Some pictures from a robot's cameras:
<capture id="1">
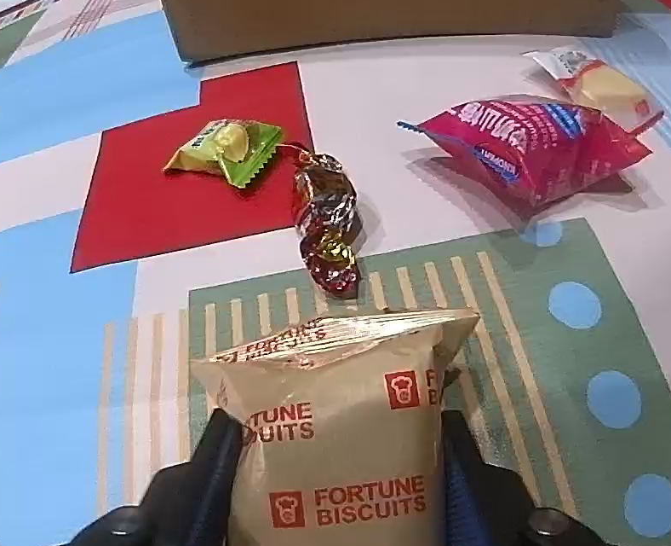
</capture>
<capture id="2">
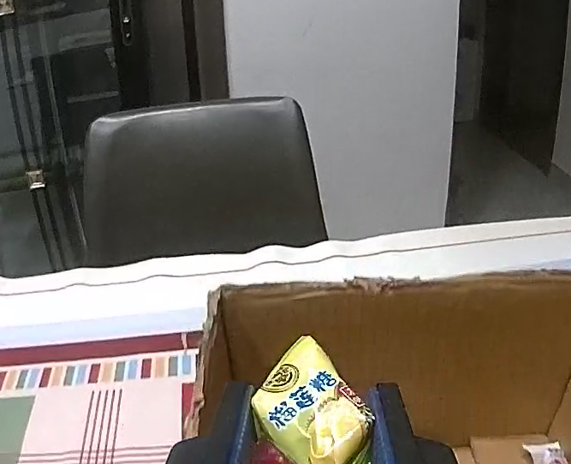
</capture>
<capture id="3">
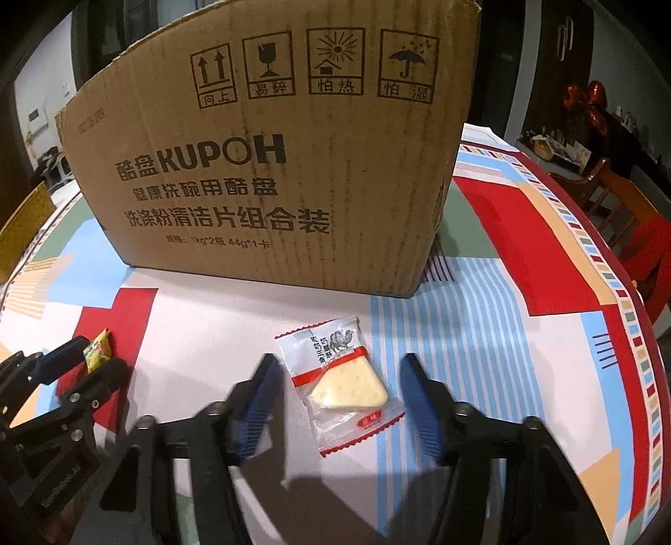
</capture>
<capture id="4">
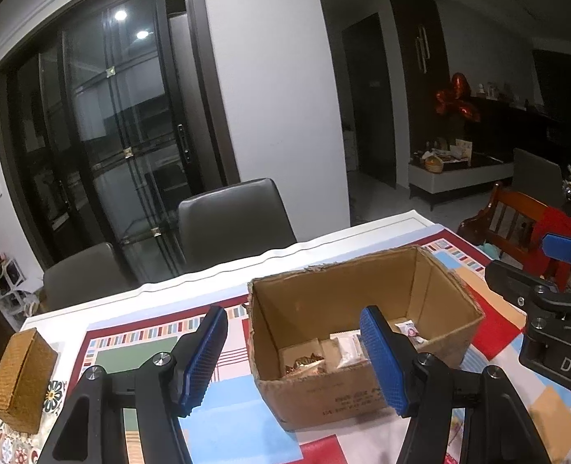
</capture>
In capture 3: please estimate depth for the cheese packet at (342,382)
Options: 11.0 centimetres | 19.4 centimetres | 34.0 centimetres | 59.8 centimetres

11.0 centimetres

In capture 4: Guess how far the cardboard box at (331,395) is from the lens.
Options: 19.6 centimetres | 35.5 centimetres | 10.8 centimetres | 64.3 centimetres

19.6 centimetres

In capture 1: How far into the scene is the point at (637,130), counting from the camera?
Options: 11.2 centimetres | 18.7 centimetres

18.7 centimetres

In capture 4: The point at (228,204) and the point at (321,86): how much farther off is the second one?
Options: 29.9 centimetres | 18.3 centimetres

29.9 centimetres

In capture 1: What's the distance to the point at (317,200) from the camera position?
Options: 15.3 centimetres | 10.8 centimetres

15.3 centimetres

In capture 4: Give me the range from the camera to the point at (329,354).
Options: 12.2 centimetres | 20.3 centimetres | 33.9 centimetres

33.9 centimetres

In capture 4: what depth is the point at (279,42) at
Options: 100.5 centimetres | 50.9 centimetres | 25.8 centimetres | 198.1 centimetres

100.5 centimetres

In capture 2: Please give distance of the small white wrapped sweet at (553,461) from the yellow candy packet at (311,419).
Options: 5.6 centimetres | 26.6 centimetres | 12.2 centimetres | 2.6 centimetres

26.6 centimetres

